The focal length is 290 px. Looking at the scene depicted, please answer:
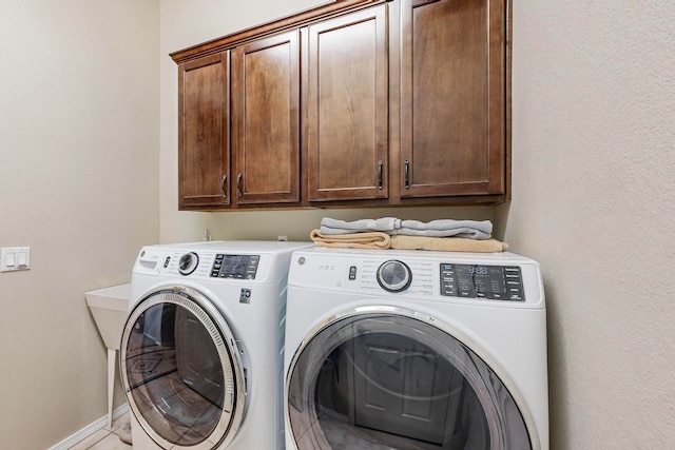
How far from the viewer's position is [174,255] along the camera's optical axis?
1219 millimetres

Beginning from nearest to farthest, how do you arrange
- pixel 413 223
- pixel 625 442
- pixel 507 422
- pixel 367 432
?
1. pixel 625 442
2. pixel 507 422
3. pixel 367 432
4. pixel 413 223

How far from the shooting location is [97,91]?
1839 mm

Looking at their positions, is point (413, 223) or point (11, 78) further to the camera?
point (11, 78)

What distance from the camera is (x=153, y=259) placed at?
1255 mm

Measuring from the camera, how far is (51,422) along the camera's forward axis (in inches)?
62.4

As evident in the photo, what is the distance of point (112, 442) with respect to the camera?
1.71m

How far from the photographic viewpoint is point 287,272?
1136mm

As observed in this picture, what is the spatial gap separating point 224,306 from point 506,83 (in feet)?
4.52

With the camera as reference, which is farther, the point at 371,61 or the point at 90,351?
the point at 90,351

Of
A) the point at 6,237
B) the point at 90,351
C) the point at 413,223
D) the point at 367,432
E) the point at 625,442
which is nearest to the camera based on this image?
the point at 625,442

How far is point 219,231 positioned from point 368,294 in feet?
5.35

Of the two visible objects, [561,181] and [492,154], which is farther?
[492,154]

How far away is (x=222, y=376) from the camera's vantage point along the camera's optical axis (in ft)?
3.43

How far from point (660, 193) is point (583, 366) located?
1.38ft

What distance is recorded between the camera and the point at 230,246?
1.38 meters

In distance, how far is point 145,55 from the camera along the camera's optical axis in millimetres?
2158

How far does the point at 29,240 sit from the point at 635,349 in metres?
2.34

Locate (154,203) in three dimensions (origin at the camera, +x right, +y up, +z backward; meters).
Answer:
(-1.42, 0.16, -2.24)

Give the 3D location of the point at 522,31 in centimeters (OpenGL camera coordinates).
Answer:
(65, 69, -102)

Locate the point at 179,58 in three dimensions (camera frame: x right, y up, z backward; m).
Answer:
(-0.98, 1.04, -1.80)

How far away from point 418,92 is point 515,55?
0.37 metres

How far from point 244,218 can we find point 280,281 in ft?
3.69
